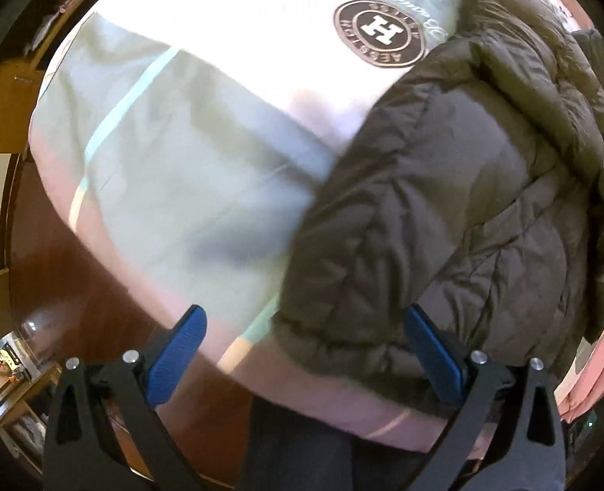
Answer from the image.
Distance of the bedcover at pixel (178, 153) from the lens, in centimetres? Tell me briefly. Not visible? Then just say "None".
Roughly 17.1 centimeters.
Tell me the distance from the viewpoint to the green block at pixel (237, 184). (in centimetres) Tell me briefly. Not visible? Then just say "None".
None
